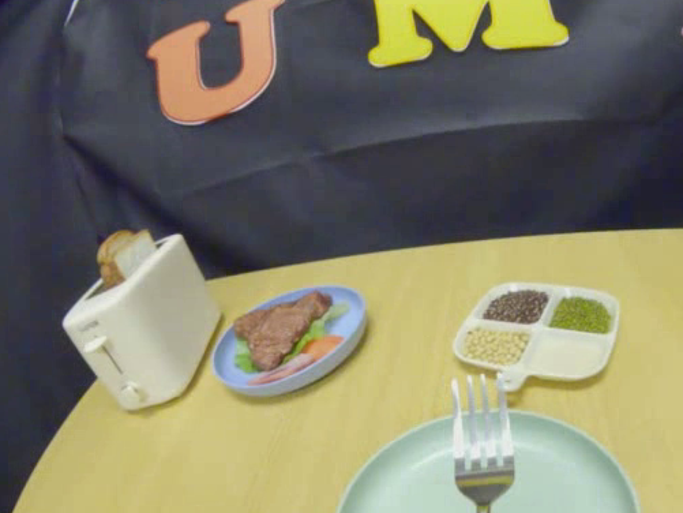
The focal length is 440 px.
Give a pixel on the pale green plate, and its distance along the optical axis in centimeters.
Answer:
(408,506), 26.2 centimeters

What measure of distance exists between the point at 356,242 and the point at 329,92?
0.349 metres

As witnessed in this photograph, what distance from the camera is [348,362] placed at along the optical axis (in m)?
0.473

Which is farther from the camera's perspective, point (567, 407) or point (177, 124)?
point (177, 124)

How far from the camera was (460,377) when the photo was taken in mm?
394

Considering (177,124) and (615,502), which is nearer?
(615,502)

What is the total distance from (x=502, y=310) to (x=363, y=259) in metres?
0.327

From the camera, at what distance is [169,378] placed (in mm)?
480

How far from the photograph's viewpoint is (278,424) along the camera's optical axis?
0.403 m

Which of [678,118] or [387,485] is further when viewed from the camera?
[678,118]

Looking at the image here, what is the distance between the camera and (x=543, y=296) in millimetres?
473

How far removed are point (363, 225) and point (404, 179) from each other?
0.427 feet

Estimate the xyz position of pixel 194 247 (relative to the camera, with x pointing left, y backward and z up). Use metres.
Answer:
(0.335, -0.947, 0.039)

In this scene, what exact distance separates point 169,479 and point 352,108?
0.718 m

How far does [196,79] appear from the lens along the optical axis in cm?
79.9

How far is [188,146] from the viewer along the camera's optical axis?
85.6 centimetres

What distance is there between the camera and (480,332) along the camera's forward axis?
437 millimetres

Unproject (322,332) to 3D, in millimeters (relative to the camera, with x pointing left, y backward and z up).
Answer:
(24, -519, -101)

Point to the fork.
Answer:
[483,465]
